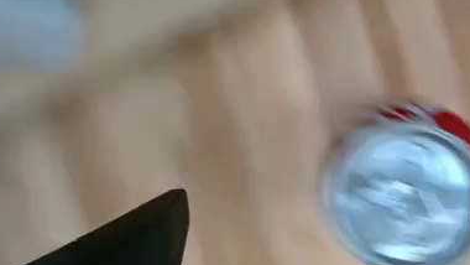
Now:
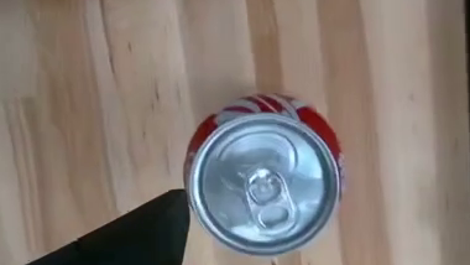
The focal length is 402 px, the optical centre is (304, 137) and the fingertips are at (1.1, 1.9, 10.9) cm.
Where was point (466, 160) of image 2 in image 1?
out of view
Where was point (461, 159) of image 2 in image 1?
out of view
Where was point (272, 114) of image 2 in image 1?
[405, 124]
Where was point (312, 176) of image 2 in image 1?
[456, 185]
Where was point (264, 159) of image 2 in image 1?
[403, 172]
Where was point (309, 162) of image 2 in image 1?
[452, 171]
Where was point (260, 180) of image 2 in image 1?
[401, 195]
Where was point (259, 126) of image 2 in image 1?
[393, 139]
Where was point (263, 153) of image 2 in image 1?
[402, 166]
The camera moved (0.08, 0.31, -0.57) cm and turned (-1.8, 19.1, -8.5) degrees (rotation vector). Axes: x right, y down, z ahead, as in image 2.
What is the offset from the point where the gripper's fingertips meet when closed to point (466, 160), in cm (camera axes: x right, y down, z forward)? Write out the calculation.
Match in image 1: out of view, so can't triangulate
Depth: about 27.7 cm
Right of the camera = (x - centre x) * depth / focal length = (466 - 304) * 27.7 / 402 = 11.2 cm
Down from the camera = (y - centre y) * depth / focal length = (160 - 137) * 27.7 / 402 = 1.6 cm
Offset = (right, down, depth) - fingertips = (11.2, 1.6, 27.7) - (1.1, 1.9, 10.9) = (10.1, -0.3, 16.8) cm
Between the fingers? no
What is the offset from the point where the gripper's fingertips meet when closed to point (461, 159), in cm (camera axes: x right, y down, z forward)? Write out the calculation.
Match in image 1: out of view, so can't triangulate
Depth: about 27.6 cm
Right of the camera = (x - centre x) * depth / focal length = (461 - 304) * 27.6 / 402 = 10.8 cm
Down from the camera = (y - centre y) * depth / focal length = (159 - 137) * 27.6 / 402 = 1.5 cm
Offset = (right, down, depth) - fingertips = (10.8, 1.5, 27.6) - (1.1, 1.9, 10.9) = (9.7, -0.4, 16.7) cm
Between the fingers? no
